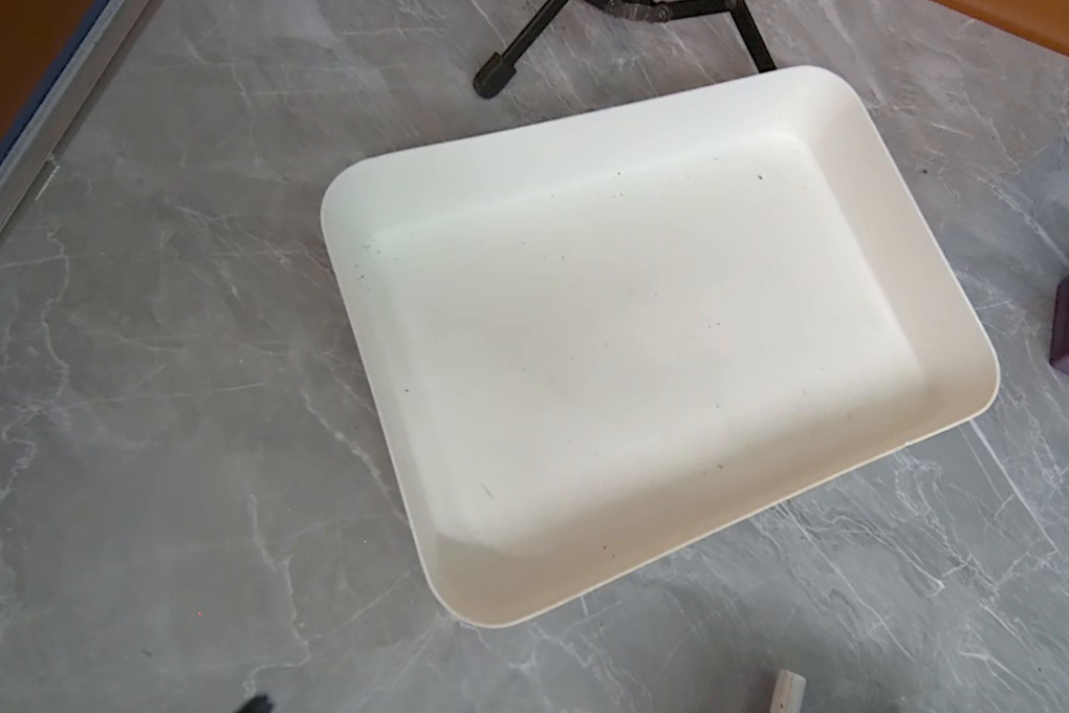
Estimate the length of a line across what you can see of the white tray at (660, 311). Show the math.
Actual size ≈ 19.2 cm
Opposite edges: (554, 121), (735, 520)
Size in pixels = sqrt((735 - 554)^2 + (520 - 121)^2) = 438 px
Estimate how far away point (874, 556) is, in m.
0.330
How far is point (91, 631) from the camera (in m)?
0.256
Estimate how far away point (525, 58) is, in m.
0.384
